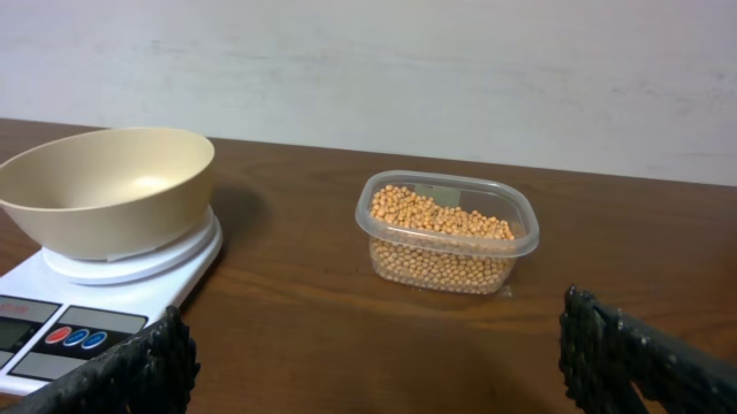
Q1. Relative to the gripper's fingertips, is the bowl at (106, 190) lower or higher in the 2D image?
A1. Higher.

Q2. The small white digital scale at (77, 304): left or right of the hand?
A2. Left.

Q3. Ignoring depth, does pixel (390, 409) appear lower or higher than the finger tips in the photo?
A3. Lower.

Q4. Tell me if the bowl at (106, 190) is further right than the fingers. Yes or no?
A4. No.

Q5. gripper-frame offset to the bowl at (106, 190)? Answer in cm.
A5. Left 26.7 centimetres / down 7.3 centimetres / forward 27.8 centimetres.

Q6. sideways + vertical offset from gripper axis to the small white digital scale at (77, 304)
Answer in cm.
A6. Left 22.4 centimetres / down 11.8 centimetres.

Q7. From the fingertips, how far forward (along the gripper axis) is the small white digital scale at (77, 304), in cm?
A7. Approximately 15.5 centimetres.

